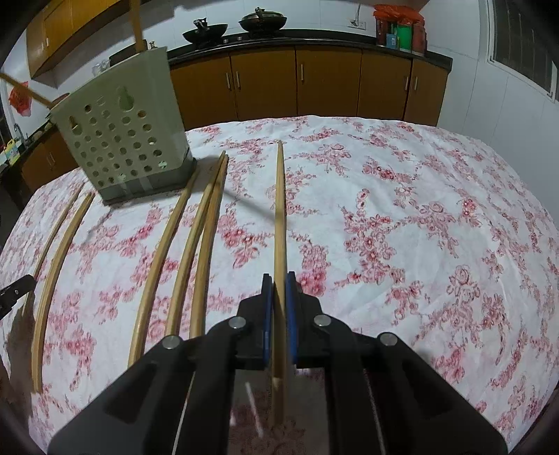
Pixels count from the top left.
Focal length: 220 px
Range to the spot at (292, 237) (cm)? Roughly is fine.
Depth: 16cm.
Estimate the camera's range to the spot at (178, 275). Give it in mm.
Depth: 137mm.
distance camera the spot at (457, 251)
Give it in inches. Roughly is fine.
Looks like 5in.
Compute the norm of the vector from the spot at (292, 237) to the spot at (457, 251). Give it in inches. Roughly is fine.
Just about 6in.
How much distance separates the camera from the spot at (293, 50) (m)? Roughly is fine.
About 0.92m.
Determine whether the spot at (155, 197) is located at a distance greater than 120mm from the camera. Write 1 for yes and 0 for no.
1
